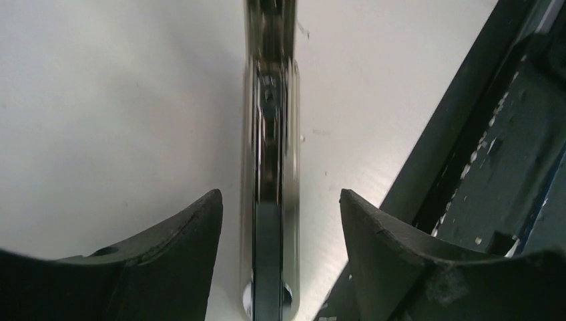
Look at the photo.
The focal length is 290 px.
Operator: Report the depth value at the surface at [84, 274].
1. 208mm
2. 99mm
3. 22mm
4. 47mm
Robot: 4
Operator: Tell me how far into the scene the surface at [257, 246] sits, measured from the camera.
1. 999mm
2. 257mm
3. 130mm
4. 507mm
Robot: 3
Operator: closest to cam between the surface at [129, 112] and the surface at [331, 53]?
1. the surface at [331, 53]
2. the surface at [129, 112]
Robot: 2
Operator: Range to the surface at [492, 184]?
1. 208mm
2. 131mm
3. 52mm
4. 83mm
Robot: 1
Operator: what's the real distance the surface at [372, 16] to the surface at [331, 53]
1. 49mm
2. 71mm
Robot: 1
